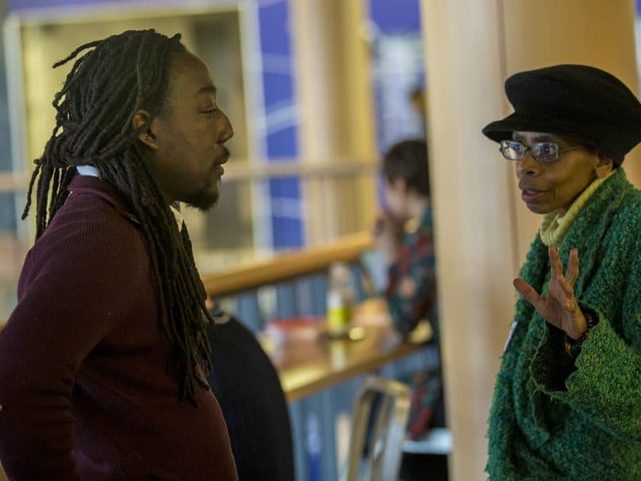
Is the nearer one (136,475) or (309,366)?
(136,475)

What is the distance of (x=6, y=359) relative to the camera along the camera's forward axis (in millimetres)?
1556

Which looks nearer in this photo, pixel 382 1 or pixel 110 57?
pixel 110 57

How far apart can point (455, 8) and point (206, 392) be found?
1.47 metres

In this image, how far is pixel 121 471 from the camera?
1.70 metres

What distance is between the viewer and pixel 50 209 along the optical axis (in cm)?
193

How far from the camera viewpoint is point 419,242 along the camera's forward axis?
14.0 ft

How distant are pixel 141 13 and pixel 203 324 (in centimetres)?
1011

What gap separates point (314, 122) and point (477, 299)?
6.70m

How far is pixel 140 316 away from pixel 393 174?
2875mm

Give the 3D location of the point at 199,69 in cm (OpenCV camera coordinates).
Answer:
(-19, -26, 182)

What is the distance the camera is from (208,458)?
1774 millimetres

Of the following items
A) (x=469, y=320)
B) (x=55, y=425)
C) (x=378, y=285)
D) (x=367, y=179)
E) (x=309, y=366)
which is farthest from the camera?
(x=367, y=179)

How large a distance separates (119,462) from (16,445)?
18 centimetres

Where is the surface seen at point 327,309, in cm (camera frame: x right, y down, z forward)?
(3, 31, 527)

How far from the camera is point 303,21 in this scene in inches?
366

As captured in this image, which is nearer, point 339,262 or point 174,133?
point 174,133

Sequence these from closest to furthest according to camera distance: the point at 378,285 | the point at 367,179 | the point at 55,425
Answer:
the point at 55,425
the point at 378,285
the point at 367,179

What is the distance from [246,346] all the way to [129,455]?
1.03m

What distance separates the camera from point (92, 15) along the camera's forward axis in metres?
11.4

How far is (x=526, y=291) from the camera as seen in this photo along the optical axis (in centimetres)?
187

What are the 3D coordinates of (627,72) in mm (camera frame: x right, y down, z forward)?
(752, -412, 2850)

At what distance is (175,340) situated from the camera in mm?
1751
